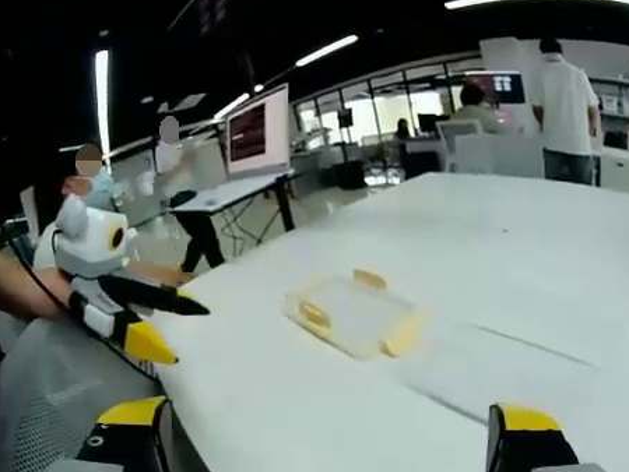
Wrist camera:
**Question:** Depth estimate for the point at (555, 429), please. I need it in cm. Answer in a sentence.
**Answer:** The camera is separated from the point at (555, 429) by 5.6 cm.

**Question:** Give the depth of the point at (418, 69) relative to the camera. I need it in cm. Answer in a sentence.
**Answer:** The point at (418, 69) has a depth from the camera of 442.2 cm.

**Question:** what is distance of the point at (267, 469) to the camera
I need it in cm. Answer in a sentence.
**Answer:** The depth of the point at (267, 469) is 17.9 cm.

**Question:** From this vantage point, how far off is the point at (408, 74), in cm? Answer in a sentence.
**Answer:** From where the picture was taken, the point at (408, 74) is about 452.2 cm away.

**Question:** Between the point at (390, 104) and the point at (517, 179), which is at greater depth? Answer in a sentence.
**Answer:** Of the point at (390, 104) and the point at (517, 179), the camera is farther from the point at (390, 104).

